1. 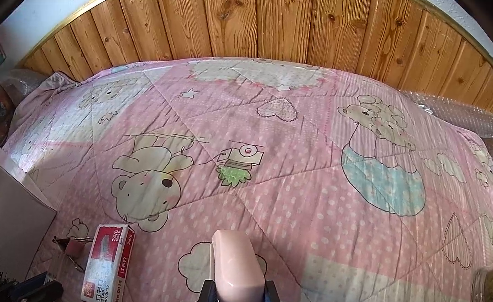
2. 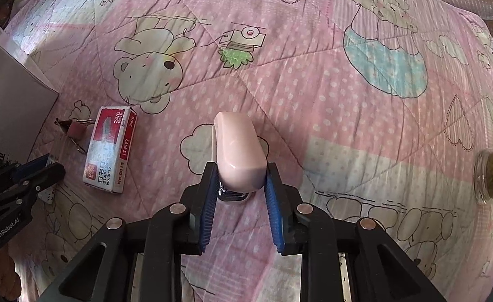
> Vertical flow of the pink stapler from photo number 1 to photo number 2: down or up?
Up
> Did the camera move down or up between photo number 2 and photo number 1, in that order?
Up
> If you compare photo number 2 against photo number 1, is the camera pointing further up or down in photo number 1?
Up
